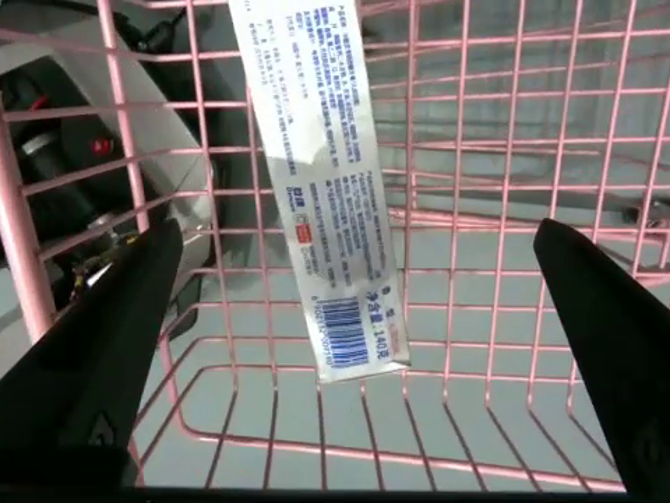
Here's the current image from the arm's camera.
I'd like to know which is nearer the camera: the spot at x=94, y=95 or the toothpaste box at x=330, y=182.
[A] the toothpaste box at x=330, y=182
[B] the spot at x=94, y=95
A
What's the z-distance of the spot at x=388, y=358 from the camera?
[A] 16.0 inches
[B] 3.6 inches
[C] 7.6 inches
C
Estimate the distance between the camera and the spot at x=358, y=299.
[A] 14.8 inches
[B] 3.4 inches
[C] 7.1 inches
[D] 1.7 inches
C
is the spot at x=325, y=213 further away than 4 inches from cam
[A] Yes
[B] No
A
Give the range difference of the spot at x=17, y=67 relative to the spot at x=370, y=242.
[A] 28.3 inches
[B] 17.0 inches
[C] 47.2 inches
[D] 78.7 inches
B
Is the spot at x=362, y=347 at less than 10 inches from the camera?
[A] No
[B] Yes
B
